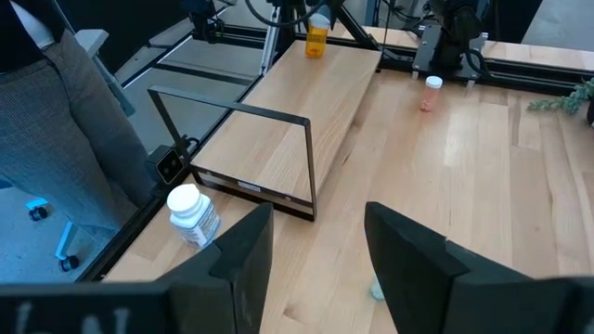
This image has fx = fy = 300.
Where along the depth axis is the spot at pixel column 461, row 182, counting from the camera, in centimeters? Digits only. 44.8
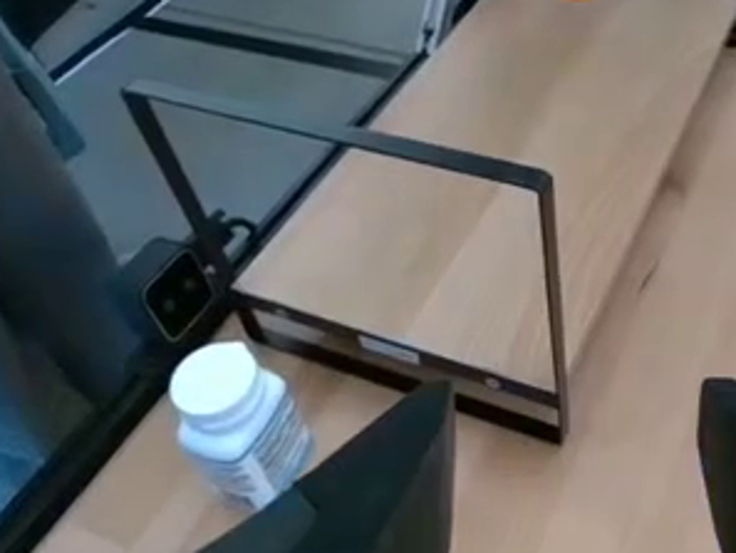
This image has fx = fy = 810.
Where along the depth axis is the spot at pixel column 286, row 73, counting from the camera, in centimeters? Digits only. 232.8
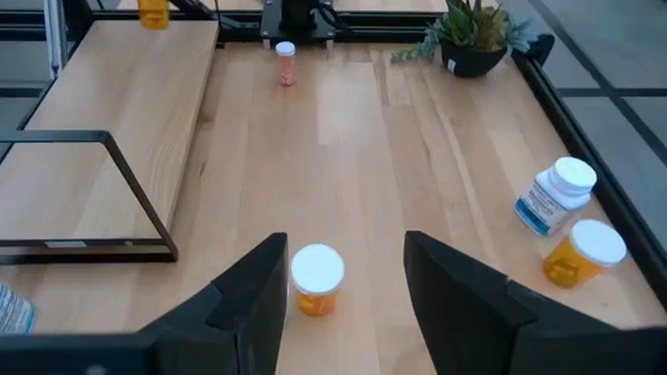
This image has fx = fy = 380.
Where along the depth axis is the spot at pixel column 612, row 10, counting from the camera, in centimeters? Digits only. 276.0
